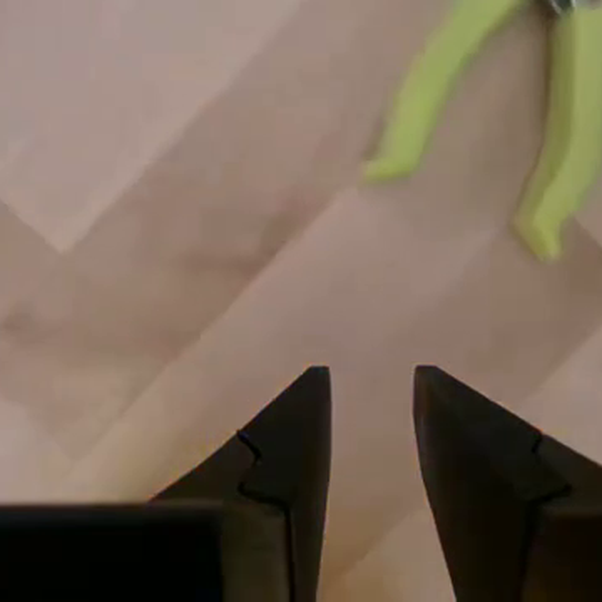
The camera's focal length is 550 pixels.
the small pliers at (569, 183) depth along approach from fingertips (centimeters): 6.9
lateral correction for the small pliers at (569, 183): right
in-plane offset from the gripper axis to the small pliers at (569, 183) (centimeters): right by 6.2, up by 3.1
